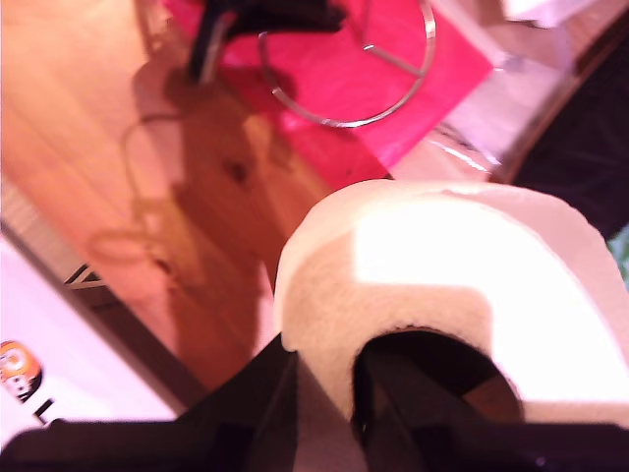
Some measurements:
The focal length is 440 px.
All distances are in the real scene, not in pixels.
How far apart, point to point, are the spot at pixel (605,66) and the spot at pixel (118,265)? No need to be exact. 40 centimeters
How far apart, point to point, are the spot at pixel (372,404) and the spot at pixel (510,360)? No need to be exact. 3 centimeters
How far apart, point to point, are the spot at pixel (280,457) and the spot at pixel (590,52)? No need to be exact. 39 centimeters
Hey, which is nearer the camera, the spot at pixel (372,404) or the spot at pixel (118,265)? The spot at pixel (372,404)
How far away from the viewer does the spot at pixel (605,66) sit? No need to be exact. 32 centimeters
The spot at pixel (592,87) closer than the spot at pixel (280,457)? Yes or no? No
